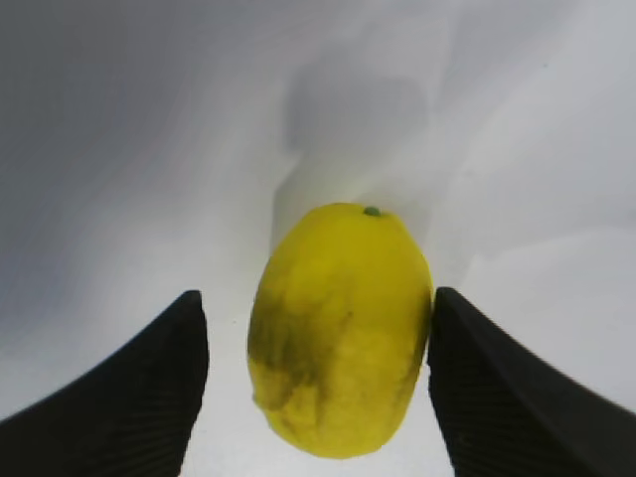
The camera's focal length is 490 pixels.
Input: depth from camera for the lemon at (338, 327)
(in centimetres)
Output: 10.4 cm
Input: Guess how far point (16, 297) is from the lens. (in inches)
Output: 6.4 in
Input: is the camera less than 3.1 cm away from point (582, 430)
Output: No
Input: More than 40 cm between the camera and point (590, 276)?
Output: No
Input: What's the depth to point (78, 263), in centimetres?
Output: 15.8 cm
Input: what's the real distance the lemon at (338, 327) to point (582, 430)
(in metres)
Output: 0.050 m
